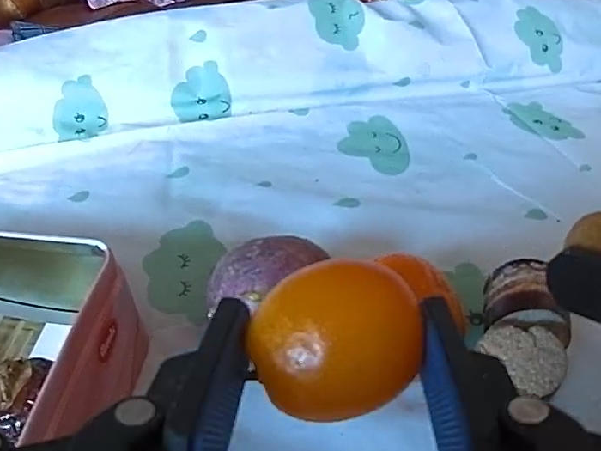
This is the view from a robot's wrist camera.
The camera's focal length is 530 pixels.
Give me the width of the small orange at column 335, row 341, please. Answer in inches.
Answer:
1.4
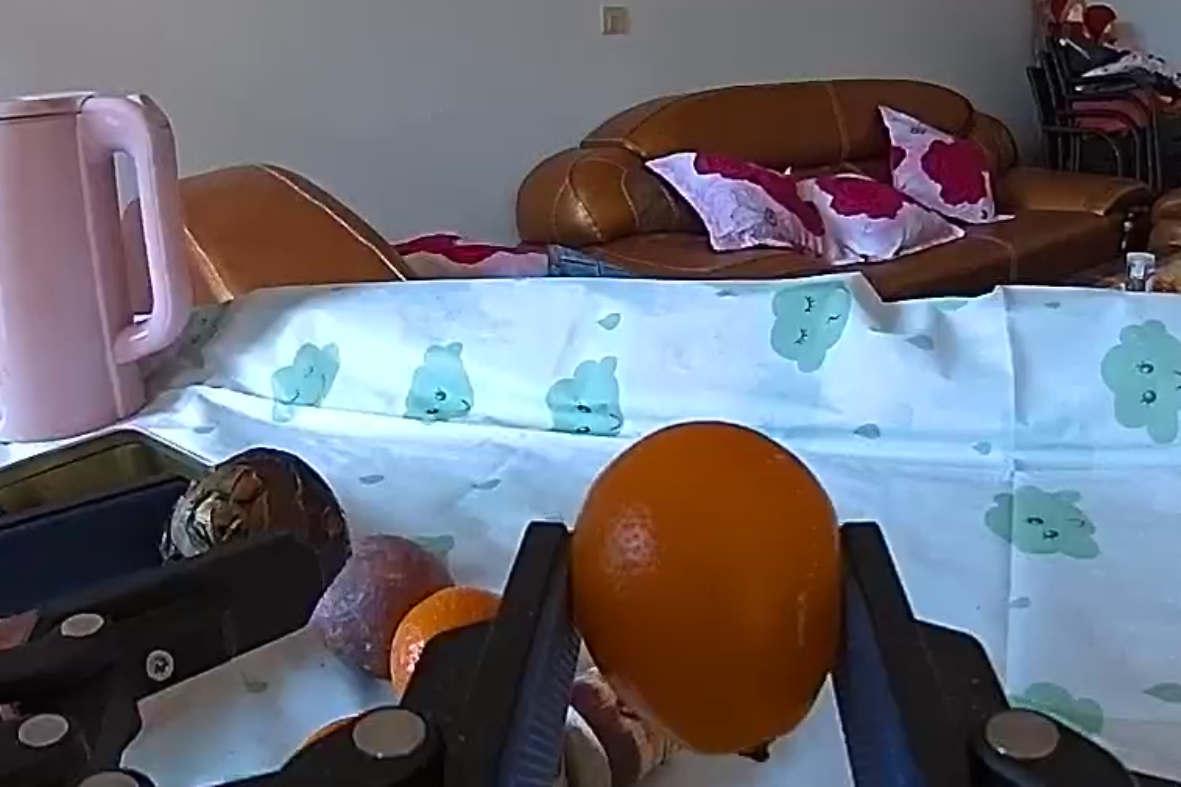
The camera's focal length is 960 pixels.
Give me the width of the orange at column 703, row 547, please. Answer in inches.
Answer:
1.2
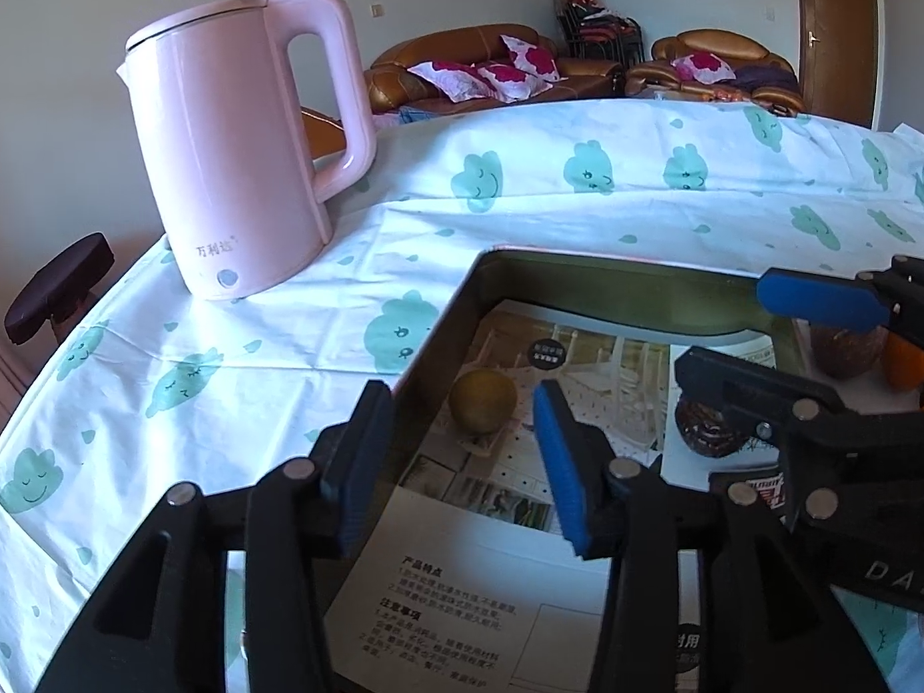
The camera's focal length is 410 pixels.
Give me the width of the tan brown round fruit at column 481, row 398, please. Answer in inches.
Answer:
1.1
